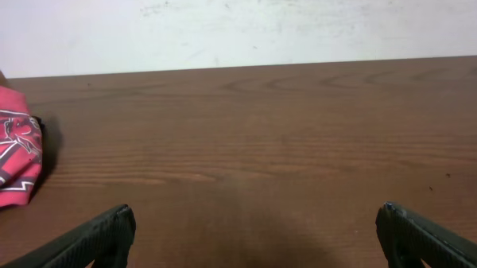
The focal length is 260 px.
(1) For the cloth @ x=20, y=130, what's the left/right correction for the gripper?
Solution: My estimate is 0.298 metres left.
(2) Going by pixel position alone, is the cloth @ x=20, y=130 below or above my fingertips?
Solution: The cloth @ x=20, y=130 appears above the fingertips in the shot.
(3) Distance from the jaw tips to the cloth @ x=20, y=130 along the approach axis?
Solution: 0.215 metres in the pointing direction.
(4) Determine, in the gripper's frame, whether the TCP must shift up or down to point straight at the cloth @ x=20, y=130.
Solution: It's down in the gripper's frame.
